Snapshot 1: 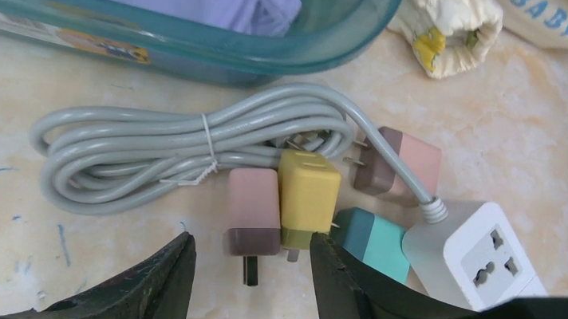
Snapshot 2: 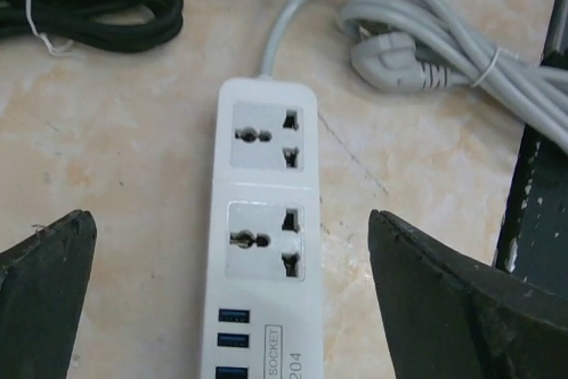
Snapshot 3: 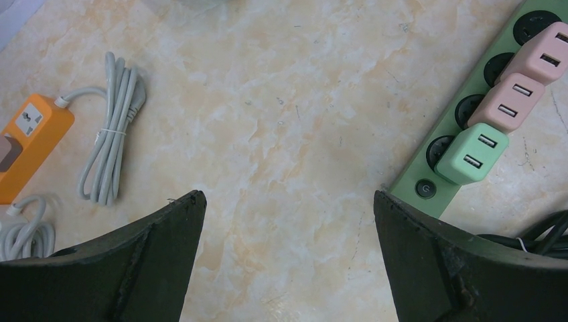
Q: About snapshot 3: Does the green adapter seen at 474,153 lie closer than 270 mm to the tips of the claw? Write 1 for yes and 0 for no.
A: 1
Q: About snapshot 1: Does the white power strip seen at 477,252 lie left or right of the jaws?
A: Right.
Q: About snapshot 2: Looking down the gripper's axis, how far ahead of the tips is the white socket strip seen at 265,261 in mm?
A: 19 mm.
